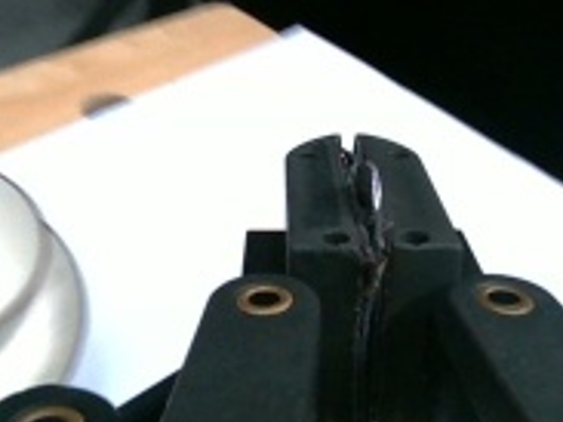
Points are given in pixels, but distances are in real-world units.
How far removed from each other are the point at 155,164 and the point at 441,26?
93.9 cm

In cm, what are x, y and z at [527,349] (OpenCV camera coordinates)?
(2.4, 1.3, 6.6)

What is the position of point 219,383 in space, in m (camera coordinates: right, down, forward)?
(-0.006, 0.016, 0.062)

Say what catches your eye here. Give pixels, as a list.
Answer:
- thin handle (370, 207)

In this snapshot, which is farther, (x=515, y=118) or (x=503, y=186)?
(x=515, y=118)

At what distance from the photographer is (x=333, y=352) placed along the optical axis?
83mm

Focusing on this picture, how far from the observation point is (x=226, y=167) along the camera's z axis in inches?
19.10

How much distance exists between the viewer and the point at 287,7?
1.512m

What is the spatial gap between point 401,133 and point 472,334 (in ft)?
1.759

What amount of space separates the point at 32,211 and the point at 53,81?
257 mm

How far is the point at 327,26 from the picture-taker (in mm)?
1447

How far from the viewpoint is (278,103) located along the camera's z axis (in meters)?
0.569

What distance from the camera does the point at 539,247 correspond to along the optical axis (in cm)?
52.9

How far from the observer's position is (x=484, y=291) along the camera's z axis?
76mm

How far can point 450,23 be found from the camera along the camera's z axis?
1.237m

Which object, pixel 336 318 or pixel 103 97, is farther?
pixel 103 97

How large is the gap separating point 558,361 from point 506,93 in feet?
4.007

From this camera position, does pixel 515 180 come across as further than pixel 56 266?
Yes
